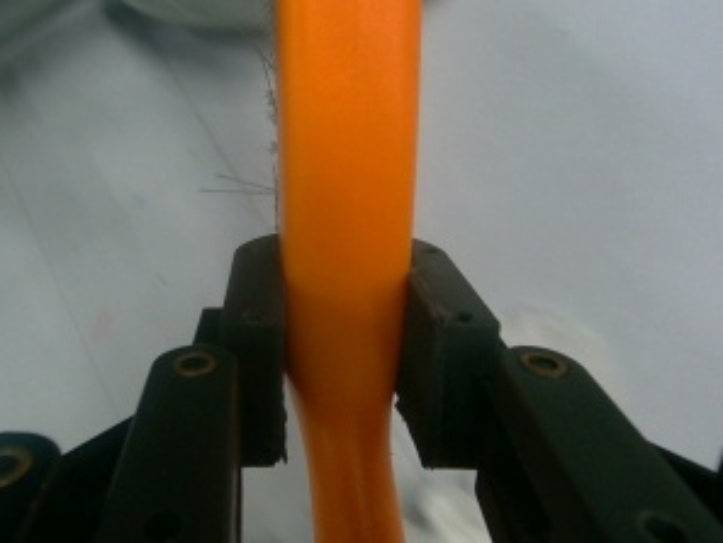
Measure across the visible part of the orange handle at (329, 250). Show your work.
True size ≈ 2.1 cm
Opposite edges: (283, 250), (410, 250)
Apparent size = 410 - 283 = 127 px
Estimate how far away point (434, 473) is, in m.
0.19
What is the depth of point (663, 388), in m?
0.18
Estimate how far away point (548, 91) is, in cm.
21.6
